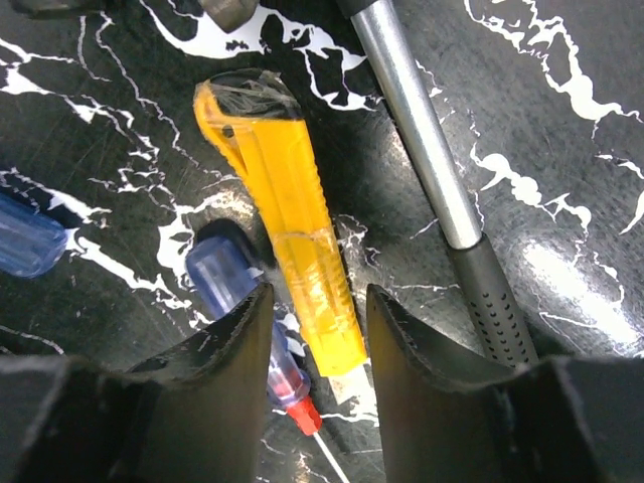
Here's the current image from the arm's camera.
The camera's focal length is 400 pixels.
**What distance separates the hammer shaft seen at <423, 171> from the camera?**
roughly 130 millimetres

**From the camera, how far is the blue-handled screwdriver seen at <235, 291>?**
roughly 155 millimetres

**Find the distance between the yellow utility knife seen at <277, 211> and the camera.**
roughly 134 millimetres

**Hey, which is nearer the camera, the surface at <111, 361> or the surface at <249, 162>?**
the surface at <249, 162>

**Tell me the distance from the camera to the surface at <245, 213>.**
roughly 148 millimetres

**Estimate the camera's range to the surface at <297, 378>.**
roughly 175 millimetres

**Would you say the surface at <227, 401> sits under 200 millimetres away from the camera? Answer yes or no.**
yes

**Can you tell me which is farther away, the surface at <601, 348> or the surface at <484, 128>?**
the surface at <601, 348>

